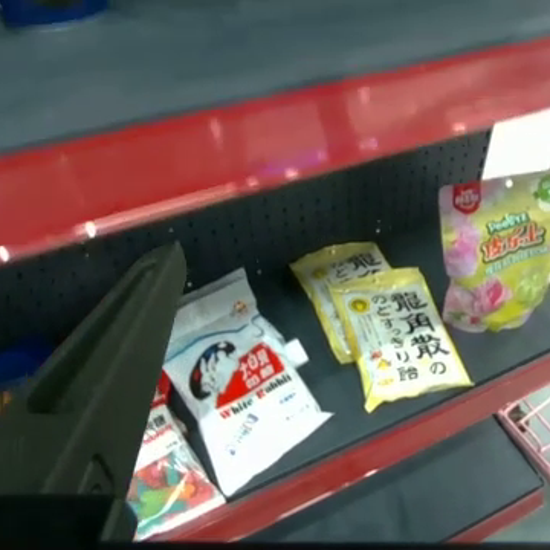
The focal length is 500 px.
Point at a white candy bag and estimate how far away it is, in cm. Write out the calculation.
Location: (231, 359)
Edges: (187, 404), (301, 351)
Apparent size = sqrt((301 - 187)^2 + (404 - 351)^2) = 126 px
True size: about 14.0 cm
Depth = focal length * true size / apparent size = 500 * 14.0 / 126 = 55.6 cm
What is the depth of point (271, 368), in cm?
56.7
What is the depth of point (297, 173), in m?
0.254
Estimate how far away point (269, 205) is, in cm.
65.0
